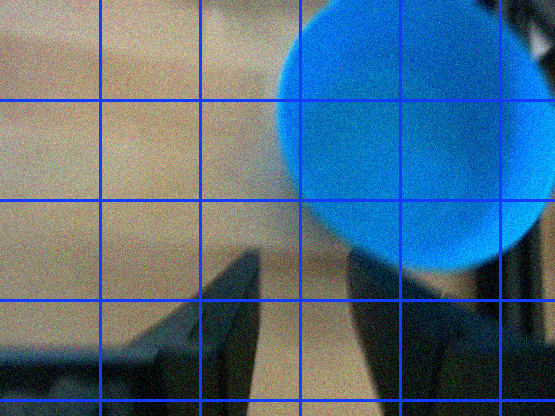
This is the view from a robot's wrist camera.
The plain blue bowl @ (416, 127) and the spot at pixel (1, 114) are 20.3 cm apart.
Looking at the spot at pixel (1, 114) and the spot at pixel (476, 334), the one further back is the spot at pixel (1, 114).
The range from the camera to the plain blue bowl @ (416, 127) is 20.0 cm.
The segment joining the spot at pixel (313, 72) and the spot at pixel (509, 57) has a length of 9.0 cm.
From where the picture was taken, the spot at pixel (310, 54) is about 17.0 cm away.
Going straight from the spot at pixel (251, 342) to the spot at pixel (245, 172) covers 11.1 cm.
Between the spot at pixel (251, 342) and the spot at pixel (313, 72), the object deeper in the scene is the spot at pixel (313, 72).
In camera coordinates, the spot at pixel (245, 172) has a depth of 18.5 cm.
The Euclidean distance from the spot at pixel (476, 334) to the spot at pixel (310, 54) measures 14.2 cm.
